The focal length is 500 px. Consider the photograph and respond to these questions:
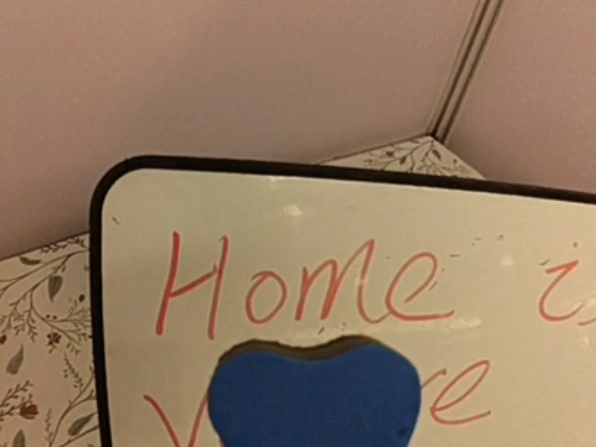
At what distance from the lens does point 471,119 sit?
2.732ft

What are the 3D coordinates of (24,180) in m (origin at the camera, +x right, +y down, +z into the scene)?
(-0.263, -0.043, 0.432)

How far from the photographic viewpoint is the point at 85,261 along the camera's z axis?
47.8 cm

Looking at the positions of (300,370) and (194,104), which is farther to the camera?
(194,104)

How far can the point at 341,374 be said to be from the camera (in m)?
0.08

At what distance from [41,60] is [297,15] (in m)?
0.28

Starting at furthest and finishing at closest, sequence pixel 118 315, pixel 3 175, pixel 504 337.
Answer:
pixel 3 175 → pixel 504 337 → pixel 118 315

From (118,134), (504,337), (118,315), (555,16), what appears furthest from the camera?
(555,16)

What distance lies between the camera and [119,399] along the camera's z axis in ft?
0.72

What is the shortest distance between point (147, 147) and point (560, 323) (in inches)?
16.65

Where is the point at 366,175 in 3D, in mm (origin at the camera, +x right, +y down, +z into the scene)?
(30, -22, 220)

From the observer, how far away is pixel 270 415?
0.267 feet

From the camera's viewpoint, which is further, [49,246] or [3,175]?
[49,246]

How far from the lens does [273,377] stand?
0.270 ft

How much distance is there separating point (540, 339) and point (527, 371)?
0.02 meters

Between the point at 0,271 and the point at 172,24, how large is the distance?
11.63 inches

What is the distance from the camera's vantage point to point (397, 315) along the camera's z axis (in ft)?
0.75

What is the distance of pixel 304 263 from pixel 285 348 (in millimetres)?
133

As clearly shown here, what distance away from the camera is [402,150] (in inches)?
30.96

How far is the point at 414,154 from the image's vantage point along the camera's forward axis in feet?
2.58

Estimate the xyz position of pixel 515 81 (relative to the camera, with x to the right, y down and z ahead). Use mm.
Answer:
(354, -235, 743)

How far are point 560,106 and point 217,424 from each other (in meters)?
0.78
